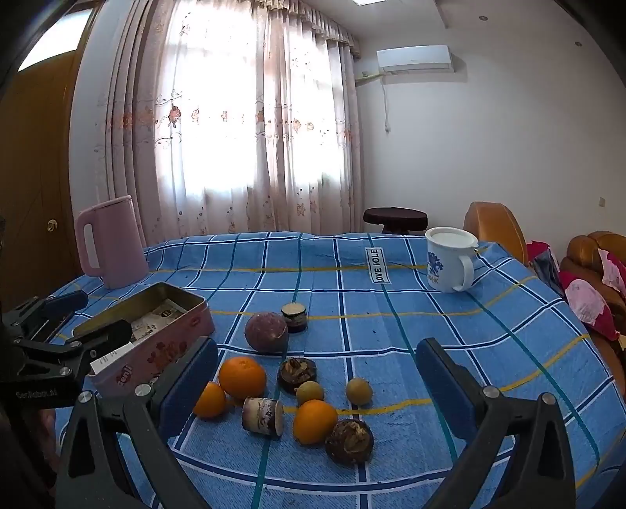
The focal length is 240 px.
> what's the gap in depth from the spot at (176, 98) to the spot at (385, 168)
(Unit: millimeters) Roughly is fine. Digits only.
1501
> From the camera, how far is the spot at (306, 333) (millimeters)? Roughly is fine. Digits only.
306
> Hey, which is nearer the camera, the spot at (390, 200) or the spot at (391, 428)?
spot at (391, 428)
> is the spot at (352, 109) nearer to camera compared to the spot at (439, 354)
no
> Taking depth into account, what's the distance between the spot at (439, 354) and the spot at (385, 168) (millimeters)? Roughly is fine. Digits only.
2634
